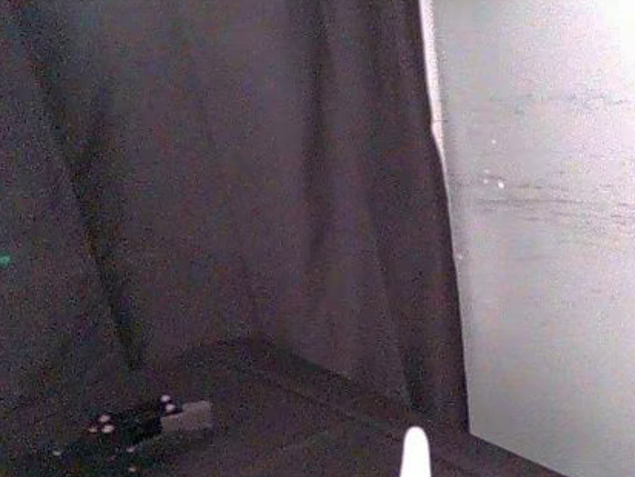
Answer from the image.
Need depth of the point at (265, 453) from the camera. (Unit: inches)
around 23 inches

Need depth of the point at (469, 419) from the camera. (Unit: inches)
around 39 inches

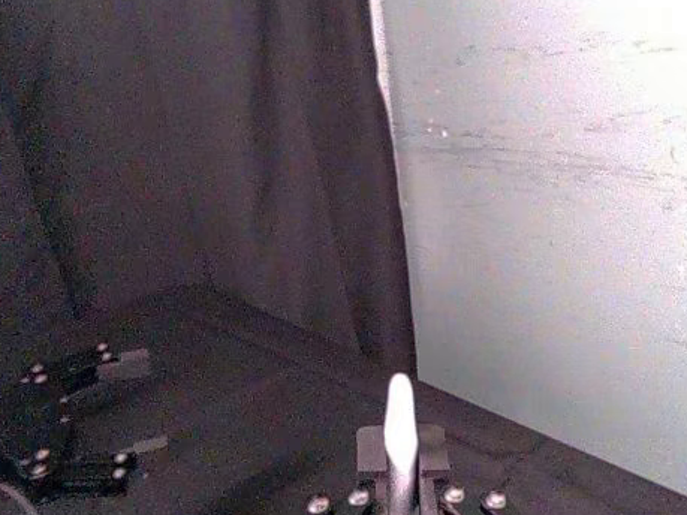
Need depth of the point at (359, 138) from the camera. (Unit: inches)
around 34 inches

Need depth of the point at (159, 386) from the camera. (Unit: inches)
around 24 inches

